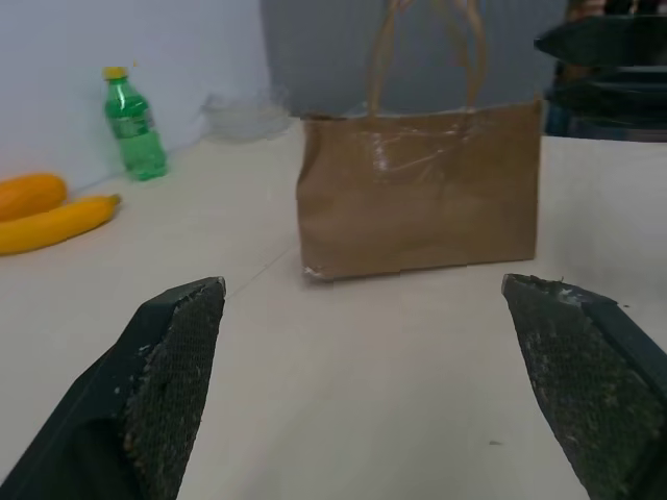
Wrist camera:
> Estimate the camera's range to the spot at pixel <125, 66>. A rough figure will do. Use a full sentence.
In this image, the depth of the spot at pixel <125, 66> is roughly 62 cm.
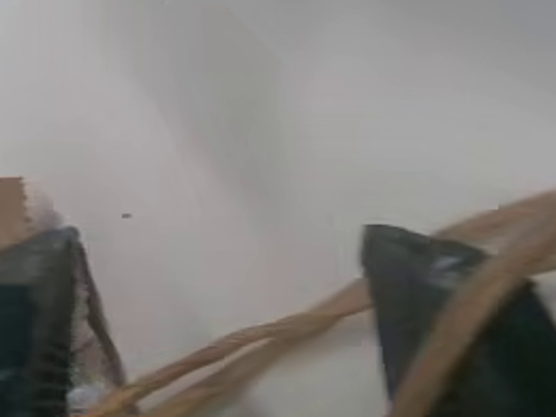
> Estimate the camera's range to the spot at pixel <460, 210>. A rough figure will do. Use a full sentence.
In this image, the depth of the spot at pixel <460, 210> is roughly 13 cm.
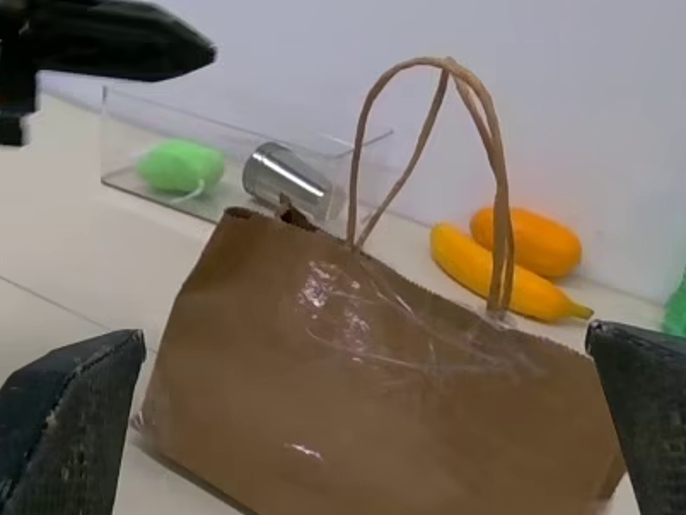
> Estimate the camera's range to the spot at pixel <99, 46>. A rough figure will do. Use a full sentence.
In this image, the depth of the spot at pixel <99, 46> is roughly 25 cm.
